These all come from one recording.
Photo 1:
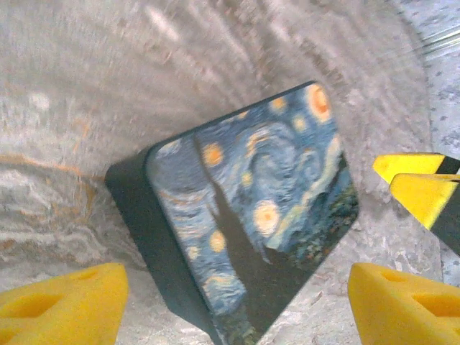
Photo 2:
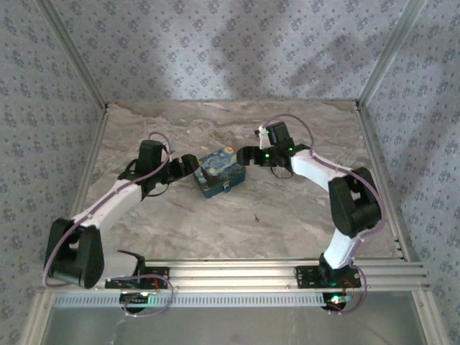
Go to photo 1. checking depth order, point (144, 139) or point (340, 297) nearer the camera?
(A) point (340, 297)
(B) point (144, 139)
B

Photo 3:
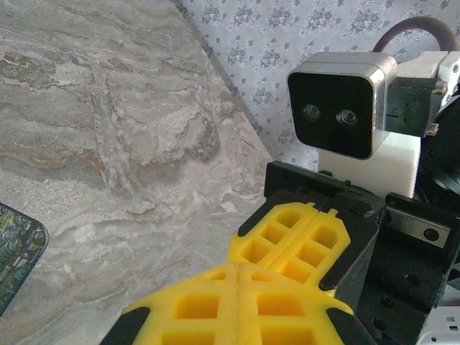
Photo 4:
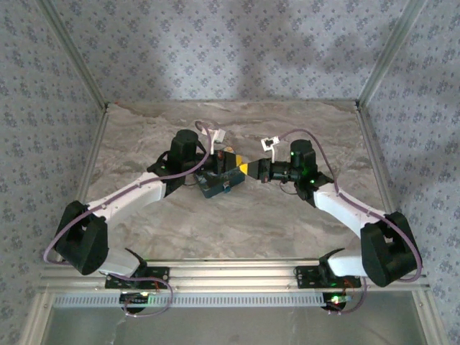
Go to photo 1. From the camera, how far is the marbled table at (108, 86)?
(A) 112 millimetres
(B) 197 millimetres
B

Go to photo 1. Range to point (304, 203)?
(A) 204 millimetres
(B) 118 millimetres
A

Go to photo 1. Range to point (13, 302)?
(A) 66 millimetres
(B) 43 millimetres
A

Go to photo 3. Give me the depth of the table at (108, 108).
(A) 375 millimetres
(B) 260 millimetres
A

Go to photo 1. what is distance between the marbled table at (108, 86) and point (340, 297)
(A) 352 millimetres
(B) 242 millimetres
A

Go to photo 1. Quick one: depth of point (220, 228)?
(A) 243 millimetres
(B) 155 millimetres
B

